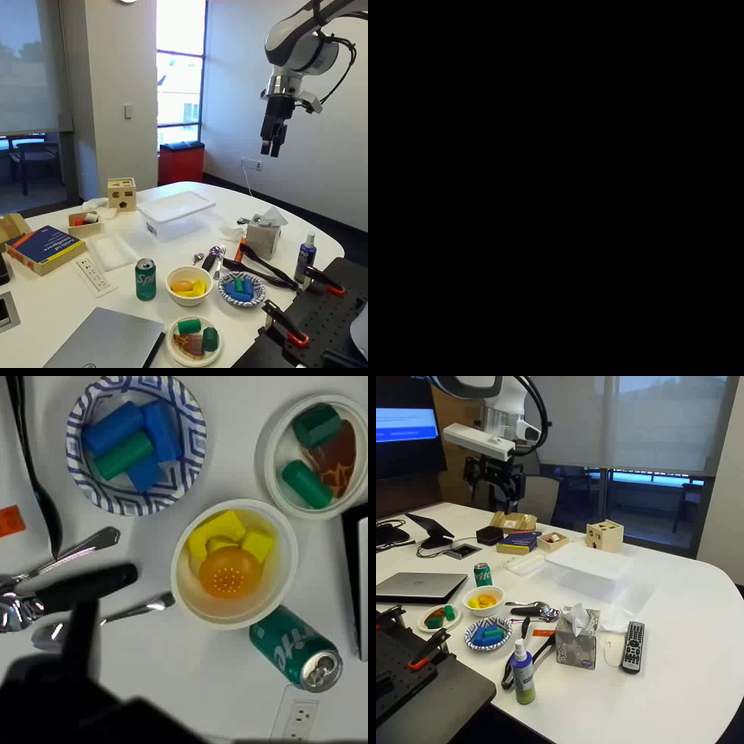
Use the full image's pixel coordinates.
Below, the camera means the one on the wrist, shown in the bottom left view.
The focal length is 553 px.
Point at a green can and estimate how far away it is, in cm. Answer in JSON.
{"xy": [298, 651], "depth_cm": 62.9}
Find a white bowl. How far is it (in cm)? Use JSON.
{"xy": [289, 557], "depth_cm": 64.0}
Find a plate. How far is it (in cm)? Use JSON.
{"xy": [271, 465], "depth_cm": 64.3}
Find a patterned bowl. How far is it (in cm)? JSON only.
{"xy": [196, 429], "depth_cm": 58.3}
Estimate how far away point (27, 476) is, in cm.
58.1
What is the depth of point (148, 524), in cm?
63.7
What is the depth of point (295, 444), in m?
0.654
